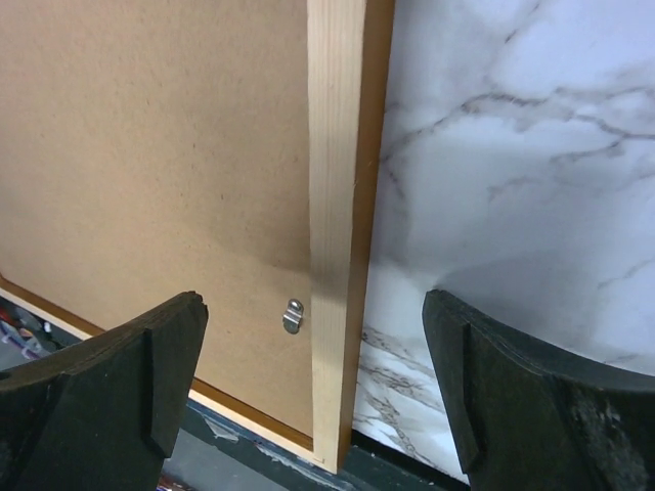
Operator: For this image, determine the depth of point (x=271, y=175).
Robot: ~14.7 cm
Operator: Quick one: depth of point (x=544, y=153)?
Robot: ~10.6 cm
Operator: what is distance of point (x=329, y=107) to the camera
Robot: ~10.7 cm
